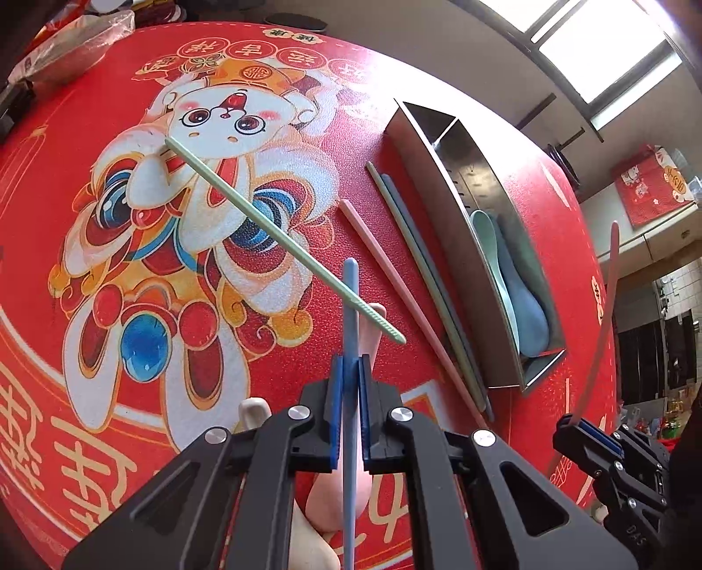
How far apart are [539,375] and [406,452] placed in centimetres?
16.3

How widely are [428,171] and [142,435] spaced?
278 mm

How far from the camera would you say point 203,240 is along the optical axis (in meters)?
0.150

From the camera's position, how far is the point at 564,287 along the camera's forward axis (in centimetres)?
29.5

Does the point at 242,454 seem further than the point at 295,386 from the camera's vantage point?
No

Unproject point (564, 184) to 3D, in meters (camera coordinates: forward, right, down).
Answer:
(0.465, 0.527, -0.261)

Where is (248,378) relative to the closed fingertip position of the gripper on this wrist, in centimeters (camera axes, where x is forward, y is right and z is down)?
(0.6, -5.5, 1.3)

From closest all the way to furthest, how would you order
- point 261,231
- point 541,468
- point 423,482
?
point 423,482
point 261,231
point 541,468

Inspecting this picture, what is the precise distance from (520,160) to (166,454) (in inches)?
23.38

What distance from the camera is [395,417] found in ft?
0.262

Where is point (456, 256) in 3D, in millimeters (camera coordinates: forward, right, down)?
(201, 85, -28)

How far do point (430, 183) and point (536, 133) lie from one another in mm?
1517

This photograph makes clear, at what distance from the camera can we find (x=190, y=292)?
0.138 meters

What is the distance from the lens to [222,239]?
0.507ft

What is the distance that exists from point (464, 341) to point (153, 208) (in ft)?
0.797

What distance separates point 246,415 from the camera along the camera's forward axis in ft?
0.381

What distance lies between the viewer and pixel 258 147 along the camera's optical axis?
0.606ft

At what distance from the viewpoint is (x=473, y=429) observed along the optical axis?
176mm

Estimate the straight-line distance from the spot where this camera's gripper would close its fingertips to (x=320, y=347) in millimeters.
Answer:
31

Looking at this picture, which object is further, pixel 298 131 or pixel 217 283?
pixel 298 131

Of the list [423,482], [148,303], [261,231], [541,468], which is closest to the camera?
[423,482]

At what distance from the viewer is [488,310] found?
0.586 ft

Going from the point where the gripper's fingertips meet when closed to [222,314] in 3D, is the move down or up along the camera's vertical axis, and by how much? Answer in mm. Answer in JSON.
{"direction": "up", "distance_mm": 22}

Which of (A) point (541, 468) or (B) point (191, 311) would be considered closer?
(B) point (191, 311)

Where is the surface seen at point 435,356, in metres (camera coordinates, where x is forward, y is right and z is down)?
(0.183, 0.062, 0.046)

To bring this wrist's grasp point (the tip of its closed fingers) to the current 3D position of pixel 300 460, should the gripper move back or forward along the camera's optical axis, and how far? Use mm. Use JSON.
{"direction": "back", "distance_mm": 65}

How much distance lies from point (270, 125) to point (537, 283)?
282 millimetres
